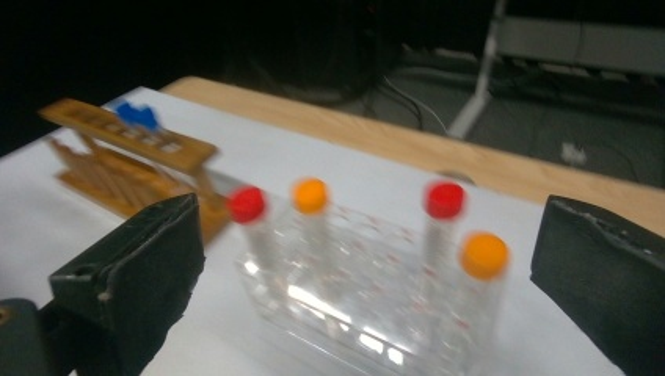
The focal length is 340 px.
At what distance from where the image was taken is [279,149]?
0.435 meters

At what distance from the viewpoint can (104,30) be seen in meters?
1.056

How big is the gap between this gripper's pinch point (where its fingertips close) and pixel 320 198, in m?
0.081

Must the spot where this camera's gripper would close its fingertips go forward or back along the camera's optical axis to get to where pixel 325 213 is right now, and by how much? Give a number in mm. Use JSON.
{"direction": "forward", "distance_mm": 89}

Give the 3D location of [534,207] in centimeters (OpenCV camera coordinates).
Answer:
(19.6, 1.9, 32.9)

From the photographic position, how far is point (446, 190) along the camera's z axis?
177 mm

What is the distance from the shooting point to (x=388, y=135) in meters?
0.472

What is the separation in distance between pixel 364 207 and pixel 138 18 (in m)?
1.214

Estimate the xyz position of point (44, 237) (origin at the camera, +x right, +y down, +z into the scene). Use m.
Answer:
(-0.301, 0.052, 0.355)

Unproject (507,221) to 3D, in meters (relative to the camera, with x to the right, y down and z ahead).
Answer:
(0.165, 0.032, 0.320)

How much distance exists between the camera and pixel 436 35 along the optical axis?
2.004 m

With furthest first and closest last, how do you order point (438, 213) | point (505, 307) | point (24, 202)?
point (24, 202), point (505, 307), point (438, 213)

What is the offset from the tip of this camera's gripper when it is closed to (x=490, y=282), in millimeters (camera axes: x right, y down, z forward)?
(65, 38, 46)

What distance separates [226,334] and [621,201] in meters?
0.404

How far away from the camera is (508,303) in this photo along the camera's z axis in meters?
0.264

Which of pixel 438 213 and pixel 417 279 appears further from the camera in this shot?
pixel 417 279

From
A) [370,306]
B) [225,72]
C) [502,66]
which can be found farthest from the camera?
[502,66]

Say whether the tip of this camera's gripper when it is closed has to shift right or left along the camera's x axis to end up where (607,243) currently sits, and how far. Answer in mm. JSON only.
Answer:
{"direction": "right", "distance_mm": 46}

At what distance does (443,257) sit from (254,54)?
5.285ft

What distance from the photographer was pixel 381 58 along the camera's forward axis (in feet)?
5.362

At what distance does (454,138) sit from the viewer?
140.8 cm

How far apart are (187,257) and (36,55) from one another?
1191mm

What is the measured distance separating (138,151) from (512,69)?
1.961 m

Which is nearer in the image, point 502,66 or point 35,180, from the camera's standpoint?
point 35,180

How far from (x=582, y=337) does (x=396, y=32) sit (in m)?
1.804

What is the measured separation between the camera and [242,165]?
0.418 metres

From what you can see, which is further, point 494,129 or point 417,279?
point 494,129
